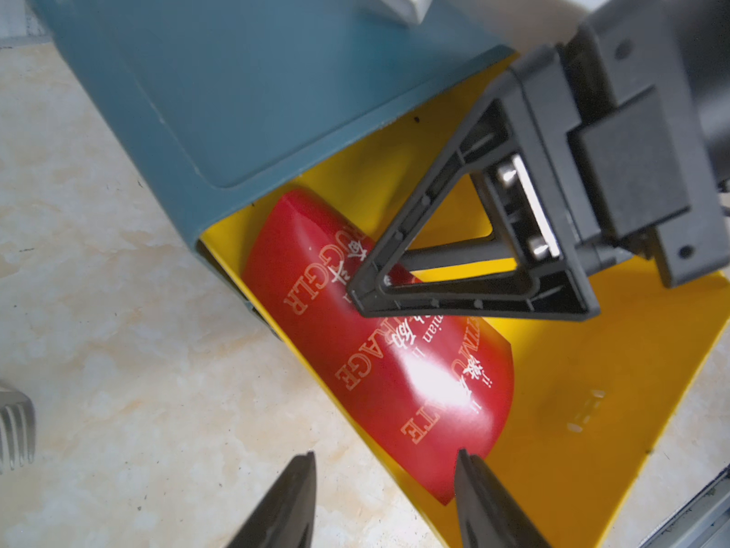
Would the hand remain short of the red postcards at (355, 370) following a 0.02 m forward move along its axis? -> Yes.
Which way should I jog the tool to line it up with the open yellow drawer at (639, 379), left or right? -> That's right.
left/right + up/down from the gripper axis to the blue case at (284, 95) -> The gripper should go 0.032 m left and 0.096 m up.
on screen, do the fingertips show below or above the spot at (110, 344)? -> In the photo, the fingertips are below the spot at (110, 344).
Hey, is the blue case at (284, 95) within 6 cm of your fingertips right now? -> No.
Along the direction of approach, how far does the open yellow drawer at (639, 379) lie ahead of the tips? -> 0.051 m ahead.
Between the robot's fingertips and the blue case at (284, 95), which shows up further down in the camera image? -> The robot's fingertips are further down in the camera image.
